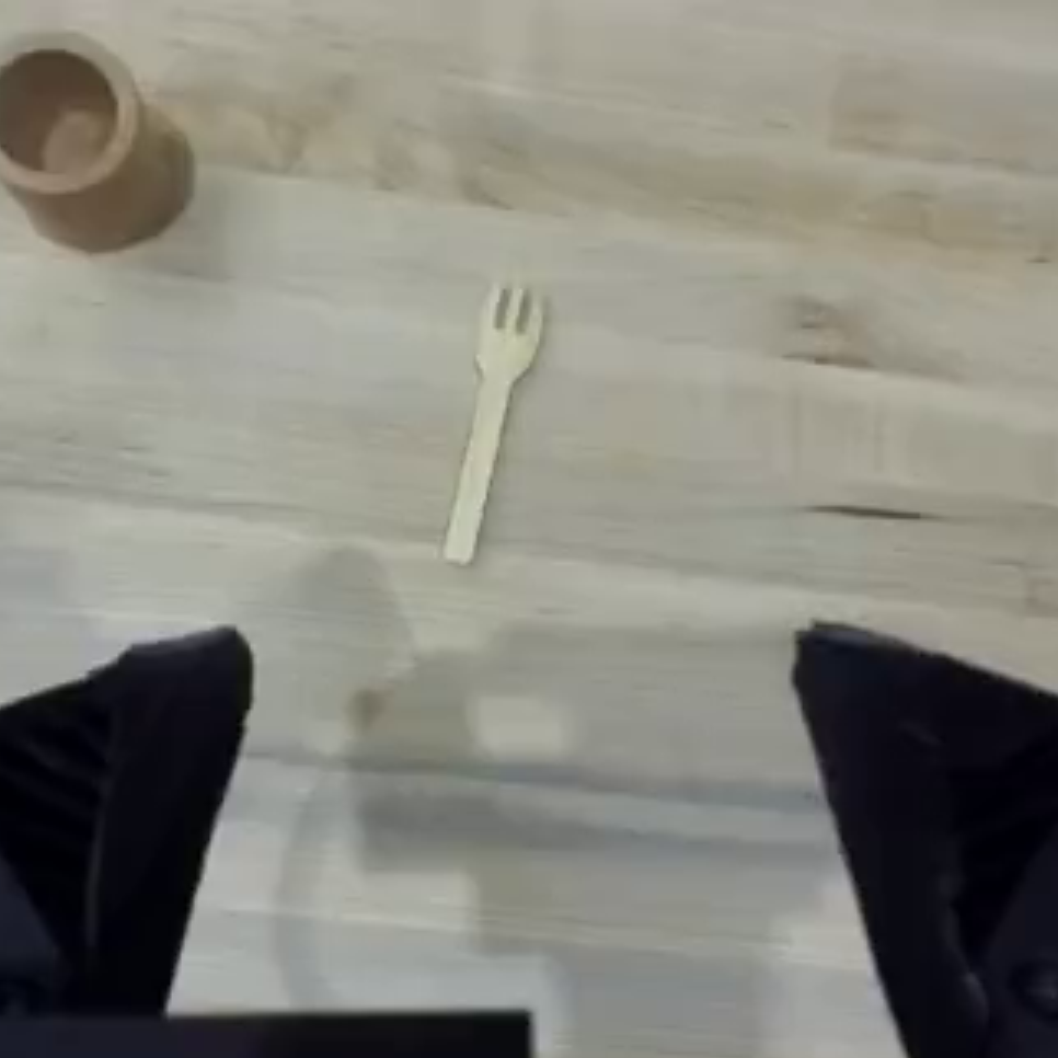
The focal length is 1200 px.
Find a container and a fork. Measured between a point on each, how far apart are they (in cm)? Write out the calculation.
Container: pixel (77, 139), depth ≈ 44.4 cm
Fork: pixel (491, 425), depth ≈ 46.7 cm
Offset in the image plane ≈ 18.4 cm
Depth offset = 46.7 - 44.4 = 2.3 cm
Straight-line distance = √(offset in the image plane² + depth offset²) = √(18.4² + 2.3²) = 18.5 cm
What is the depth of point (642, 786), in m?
0.464
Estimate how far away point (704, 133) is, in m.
0.490
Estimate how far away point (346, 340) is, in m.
0.469
